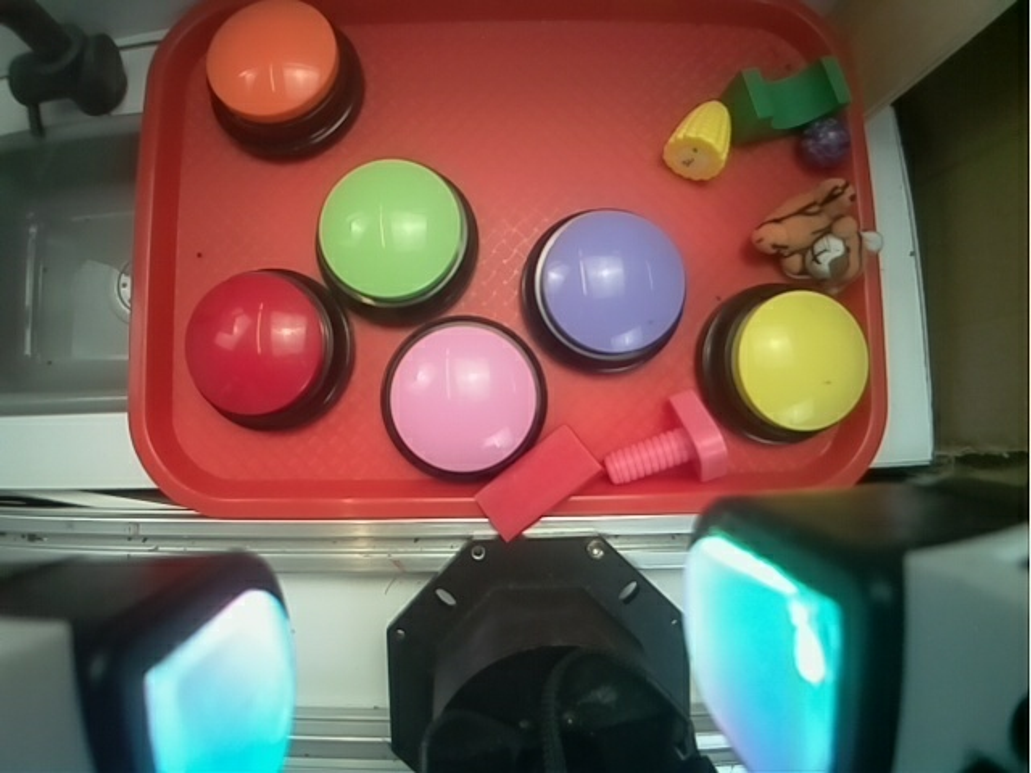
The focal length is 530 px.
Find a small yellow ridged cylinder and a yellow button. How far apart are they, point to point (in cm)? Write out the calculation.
Small yellow ridged cylinder: pixel (696, 140), depth: about 26.8 cm
Yellow button: pixel (798, 359), depth: about 25.3 cm
Offset across the image: about 12.2 cm
Depth offset = 26.8 - 25.3 = 1.5 cm
Total distance = sqrt(offset across the image^2 + depth offset^2) = sqrt(12.2^2 + 1.5^2) = 12.3 cm
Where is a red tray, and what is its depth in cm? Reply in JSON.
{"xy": [532, 113], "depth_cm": 29.5}
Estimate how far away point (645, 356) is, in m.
0.269
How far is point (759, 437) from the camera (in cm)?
27.5
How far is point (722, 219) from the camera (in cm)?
29.3
